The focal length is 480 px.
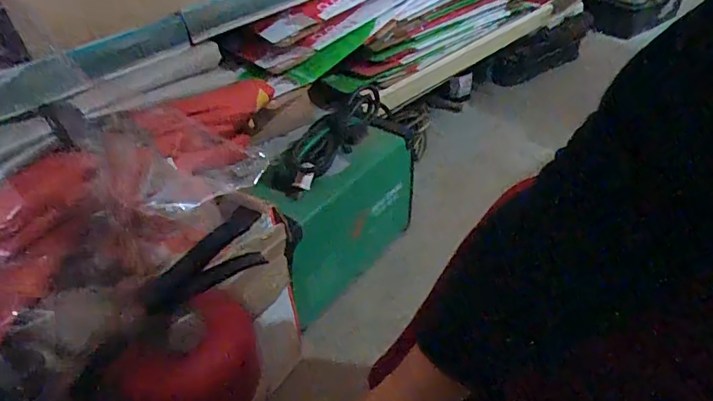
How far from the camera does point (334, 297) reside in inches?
37.84

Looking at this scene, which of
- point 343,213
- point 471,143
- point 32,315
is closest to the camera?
point 32,315

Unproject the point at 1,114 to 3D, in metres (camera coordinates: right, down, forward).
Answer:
(-0.407, -0.098, 0.553)

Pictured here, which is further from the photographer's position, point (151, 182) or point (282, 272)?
point (282, 272)

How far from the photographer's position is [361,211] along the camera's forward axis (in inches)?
34.04

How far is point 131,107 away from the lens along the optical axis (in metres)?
0.63

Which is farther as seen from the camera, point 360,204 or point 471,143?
point 471,143

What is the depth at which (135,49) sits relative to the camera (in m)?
0.61

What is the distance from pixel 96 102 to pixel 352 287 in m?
0.57

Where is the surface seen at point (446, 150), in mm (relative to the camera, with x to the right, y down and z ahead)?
(234, -130, 1257)

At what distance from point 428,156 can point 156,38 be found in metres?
0.74

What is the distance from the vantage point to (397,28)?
3.264ft

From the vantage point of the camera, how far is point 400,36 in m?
1.02

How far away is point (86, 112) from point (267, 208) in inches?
10.15

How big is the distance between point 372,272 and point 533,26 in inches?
32.88

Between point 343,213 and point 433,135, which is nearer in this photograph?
point 343,213

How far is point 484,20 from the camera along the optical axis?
1141mm

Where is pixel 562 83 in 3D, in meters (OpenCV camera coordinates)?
(0.632, -0.360, 1.481)

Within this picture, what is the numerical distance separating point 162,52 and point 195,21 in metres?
0.07

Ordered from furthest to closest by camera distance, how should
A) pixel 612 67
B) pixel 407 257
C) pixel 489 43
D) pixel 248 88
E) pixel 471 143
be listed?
pixel 612 67, pixel 471 143, pixel 489 43, pixel 407 257, pixel 248 88

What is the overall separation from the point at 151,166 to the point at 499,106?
1.17m

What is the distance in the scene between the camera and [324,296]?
94.5 centimetres

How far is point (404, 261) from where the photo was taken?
1007mm
